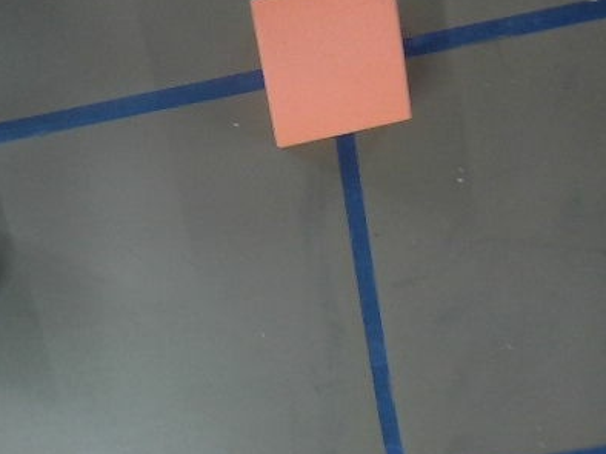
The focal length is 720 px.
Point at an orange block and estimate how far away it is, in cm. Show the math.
Location: (331, 51)
Edge pixels: (263, 71), (401, 44)
Size in pixels = √((401 - 263)² + (71 - 44)²) = 141 px
Real size ≈ 6.1 cm
Depth = focal length × real size / size in pixels = 720 × 6.1 / 141 = 31.1 cm
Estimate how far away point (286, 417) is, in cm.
40.7
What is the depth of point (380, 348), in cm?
39.6
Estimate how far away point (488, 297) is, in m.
0.388
